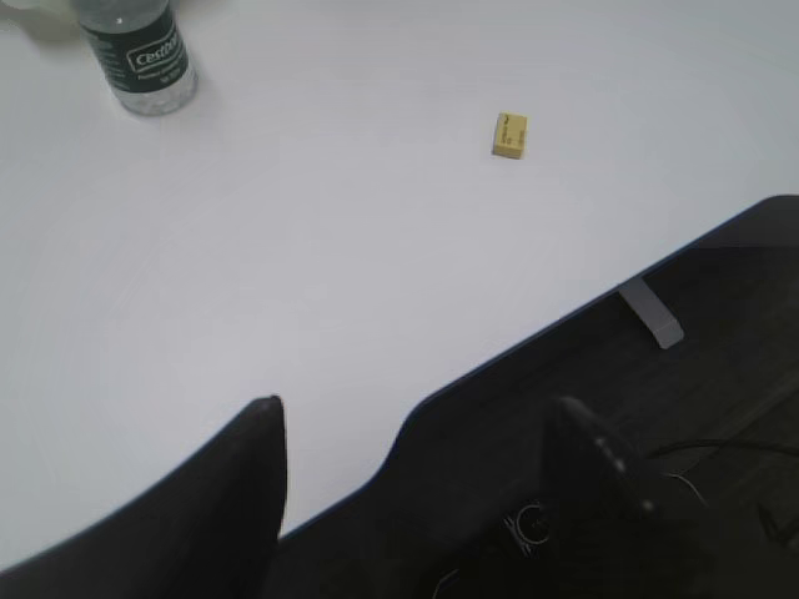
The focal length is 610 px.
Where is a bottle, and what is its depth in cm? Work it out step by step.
Pixel: (134, 38)
Endpoints: (101, 63), (178, 34)
Span in the image = sqrt((178 - 101)^2 + (63 - 34)^2) = 82 px
Actual span ≈ 5.3 cm
Distance = focal length * actual span / span in the image = 610 * 5.3 / 82 = 39.4 cm
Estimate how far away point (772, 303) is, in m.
1.190
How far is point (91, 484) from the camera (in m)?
0.327
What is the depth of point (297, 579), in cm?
92.0
